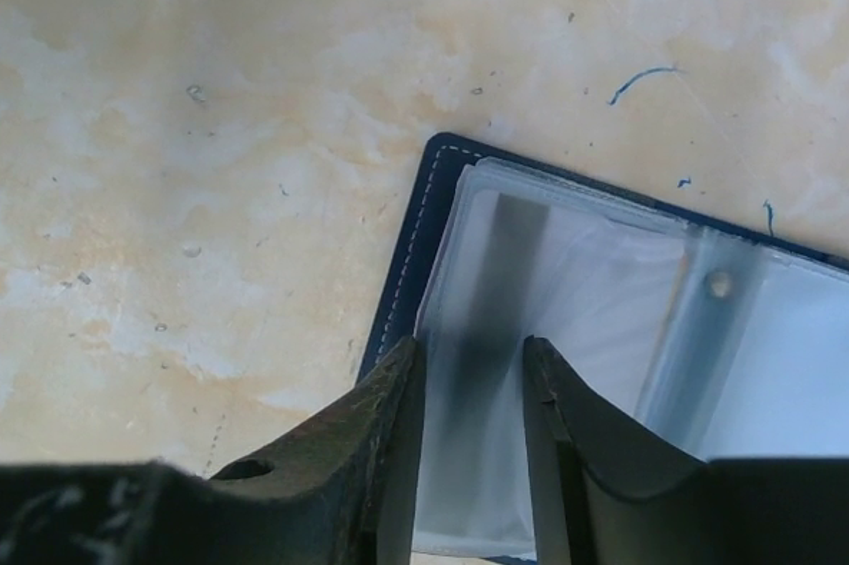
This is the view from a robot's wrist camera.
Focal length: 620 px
In the photo, the card holder at <769, 351> is found to the right of the gripper.
